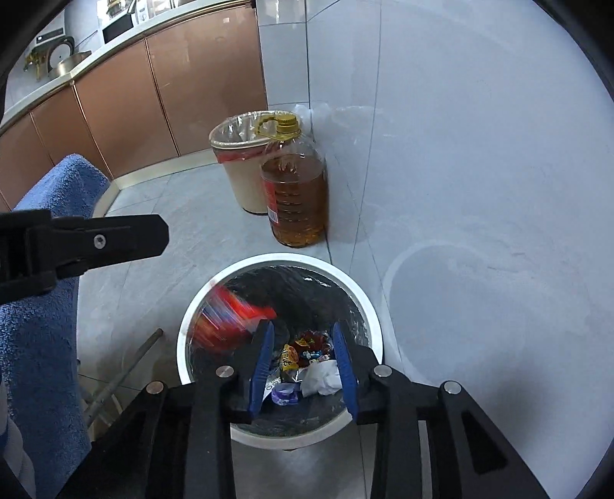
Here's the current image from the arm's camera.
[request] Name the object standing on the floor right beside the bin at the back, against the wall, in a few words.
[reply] a large plastic bottle of brown liquid
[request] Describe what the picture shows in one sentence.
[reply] A blurry red item is above or inside a round, white-rimmed bin lined with a dark bag and holding some wrappers, with black and blue gripper fingers in front and a second bin and a large bottle of brown liquid behind on a grey tiled floor.
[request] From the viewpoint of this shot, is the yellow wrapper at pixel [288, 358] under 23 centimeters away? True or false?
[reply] False
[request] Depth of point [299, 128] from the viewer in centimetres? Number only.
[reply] 45.4
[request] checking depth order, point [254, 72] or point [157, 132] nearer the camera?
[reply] point [254, 72]
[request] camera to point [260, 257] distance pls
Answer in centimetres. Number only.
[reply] 32.6
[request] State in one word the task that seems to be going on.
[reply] Discarding
